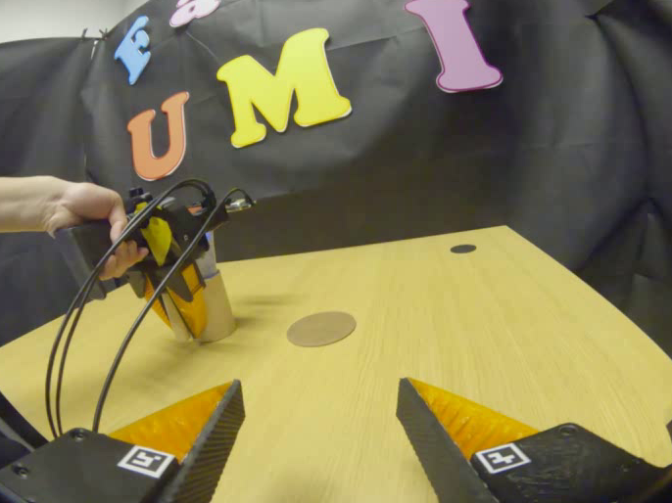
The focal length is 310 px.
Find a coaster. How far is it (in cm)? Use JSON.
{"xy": [320, 328], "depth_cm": 41.2}
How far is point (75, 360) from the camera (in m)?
0.410
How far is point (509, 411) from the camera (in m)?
0.179
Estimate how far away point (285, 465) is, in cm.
18.3
